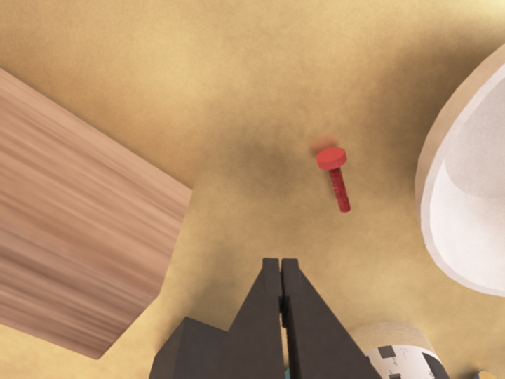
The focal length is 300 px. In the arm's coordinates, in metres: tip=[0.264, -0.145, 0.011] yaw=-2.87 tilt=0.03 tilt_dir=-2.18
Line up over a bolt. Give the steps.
Bolt: at (333, 163)
Going straight down, the gripper lands at: (271, 208)
Gap right in the image ~ 0.023 m
Gap up in the image ~ 0.029 m
Image right, in the arm's axes = (cos(yaw), sin(yaw)) = (cos(-2.87), sin(-2.87)) = (-0.963, -0.268)
Image up, in the arm's axes = (-sin(yaw), cos(yaw)) = (0.268, -0.963)
Move = gap right * image right + gap up * image up = 0.023 * (-0.963, -0.268) + 0.029 * (0.268, -0.963) = (-0.014, -0.034) m
New position = tip + move = (0.264, -0.145) + (-0.014, -0.034) = (0.250, -0.179) m
Length of the move = sqrt((-0.014)**2 + (-0.034)**2) = 0.037 m
Lined up already (within 0.02 m)? 0.037 >= 0.02, so no
